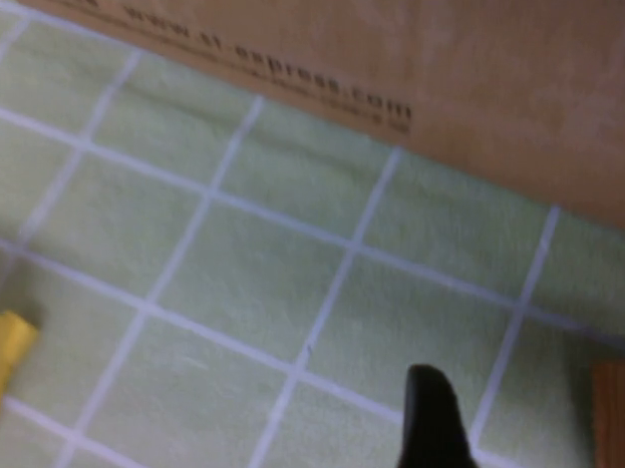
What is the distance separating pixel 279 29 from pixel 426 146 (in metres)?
0.05

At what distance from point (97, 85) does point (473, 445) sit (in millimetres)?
162

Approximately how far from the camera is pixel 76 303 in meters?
0.18

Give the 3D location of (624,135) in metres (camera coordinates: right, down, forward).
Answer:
(0.066, -0.021, 0.131)

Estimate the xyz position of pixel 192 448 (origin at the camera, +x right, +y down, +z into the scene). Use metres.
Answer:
(-0.032, 0.057, 0.161)

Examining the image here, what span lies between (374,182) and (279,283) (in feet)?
0.14

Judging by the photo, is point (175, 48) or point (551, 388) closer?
point (551, 388)

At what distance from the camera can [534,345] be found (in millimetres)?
162

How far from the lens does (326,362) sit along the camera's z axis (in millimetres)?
165

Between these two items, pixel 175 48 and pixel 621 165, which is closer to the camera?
pixel 621 165

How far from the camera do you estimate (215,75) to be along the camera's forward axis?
0.661 feet

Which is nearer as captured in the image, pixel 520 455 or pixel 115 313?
pixel 520 455

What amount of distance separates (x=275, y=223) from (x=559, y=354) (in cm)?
8.6

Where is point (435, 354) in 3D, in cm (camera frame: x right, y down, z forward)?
(3.3, 3.2, 16.3)

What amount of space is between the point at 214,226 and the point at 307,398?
58 millimetres

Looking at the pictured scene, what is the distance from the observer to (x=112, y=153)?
19.7 centimetres

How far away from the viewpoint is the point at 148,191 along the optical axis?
0.627 feet

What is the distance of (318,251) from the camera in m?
0.18

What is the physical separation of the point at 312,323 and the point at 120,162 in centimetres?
8.2

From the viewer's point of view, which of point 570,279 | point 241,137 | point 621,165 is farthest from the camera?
point 241,137

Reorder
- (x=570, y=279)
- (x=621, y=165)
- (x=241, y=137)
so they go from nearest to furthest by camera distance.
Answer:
1. (x=621, y=165)
2. (x=570, y=279)
3. (x=241, y=137)

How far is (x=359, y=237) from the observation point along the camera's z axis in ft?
0.58

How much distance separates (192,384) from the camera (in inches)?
6.59
